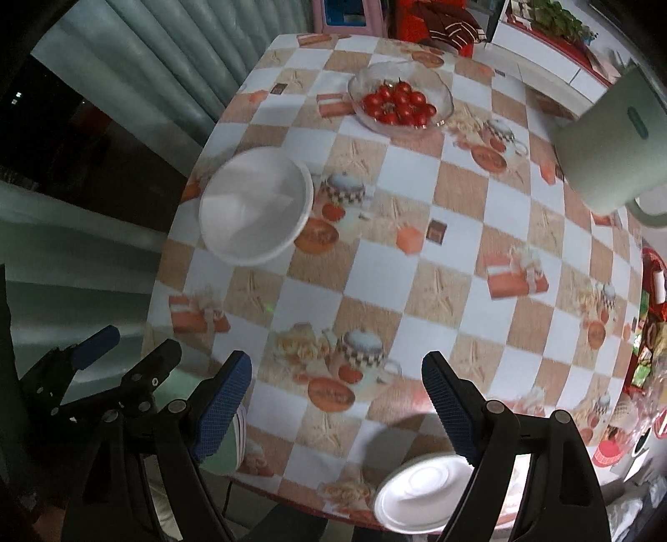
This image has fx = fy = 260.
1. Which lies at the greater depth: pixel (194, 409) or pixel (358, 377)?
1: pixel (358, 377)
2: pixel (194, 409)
1
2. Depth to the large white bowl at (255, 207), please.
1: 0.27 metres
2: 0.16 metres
1
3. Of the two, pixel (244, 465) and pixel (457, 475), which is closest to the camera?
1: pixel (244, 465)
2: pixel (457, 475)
2
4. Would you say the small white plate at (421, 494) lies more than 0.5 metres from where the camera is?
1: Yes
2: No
2
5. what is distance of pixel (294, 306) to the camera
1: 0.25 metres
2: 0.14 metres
1
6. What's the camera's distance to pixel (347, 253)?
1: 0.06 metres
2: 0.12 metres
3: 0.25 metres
3
